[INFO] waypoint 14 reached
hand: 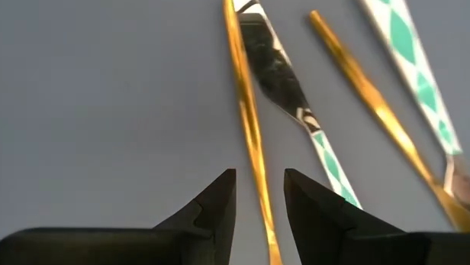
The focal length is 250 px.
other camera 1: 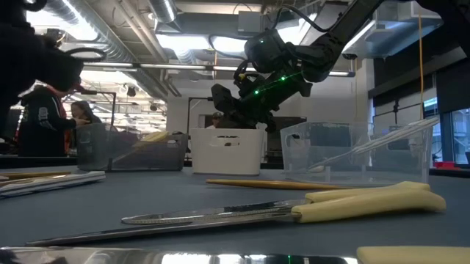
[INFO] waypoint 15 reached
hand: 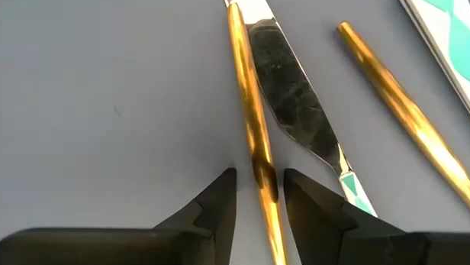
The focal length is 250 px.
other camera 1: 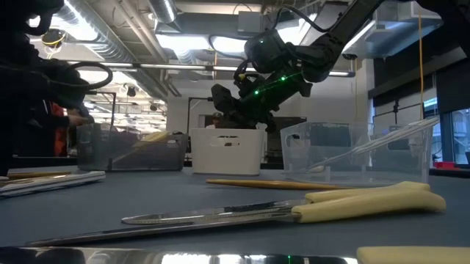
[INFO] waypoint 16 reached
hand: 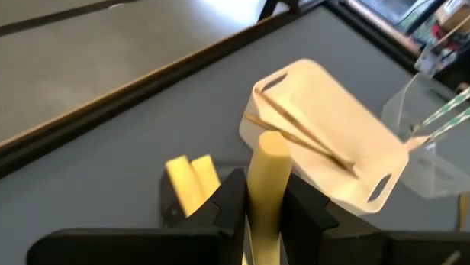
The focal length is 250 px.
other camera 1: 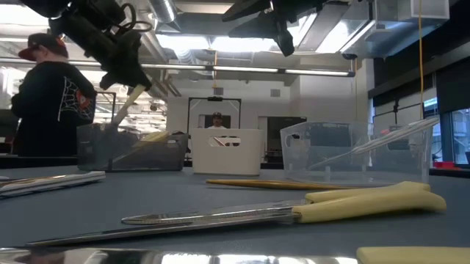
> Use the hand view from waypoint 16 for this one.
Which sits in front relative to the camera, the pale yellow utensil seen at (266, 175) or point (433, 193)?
Pretty sure it's the pale yellow utensil seen at (266, 175).
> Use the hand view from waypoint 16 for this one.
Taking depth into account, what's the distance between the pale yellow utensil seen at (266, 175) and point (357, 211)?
Around 22.2 centimetres, point to point.
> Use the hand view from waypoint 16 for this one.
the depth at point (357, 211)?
The depth is 25.7 centimetres.
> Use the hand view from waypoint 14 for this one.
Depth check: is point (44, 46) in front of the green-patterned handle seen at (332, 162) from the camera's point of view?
yep
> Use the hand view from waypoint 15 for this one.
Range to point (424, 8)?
Roughly 8.6 centimetres from the viewpoint.
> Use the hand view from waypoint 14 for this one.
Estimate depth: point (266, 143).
Looks like 14.4 centimetres.
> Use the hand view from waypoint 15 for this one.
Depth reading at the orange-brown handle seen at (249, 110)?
It's about 9.7 centimetres away.
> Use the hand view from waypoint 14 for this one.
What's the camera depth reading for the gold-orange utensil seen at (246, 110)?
Its depth is about 13.3 centimetres.
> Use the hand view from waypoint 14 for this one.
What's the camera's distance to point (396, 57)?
Point (396, 57) sits about 13.1 centimetres away.
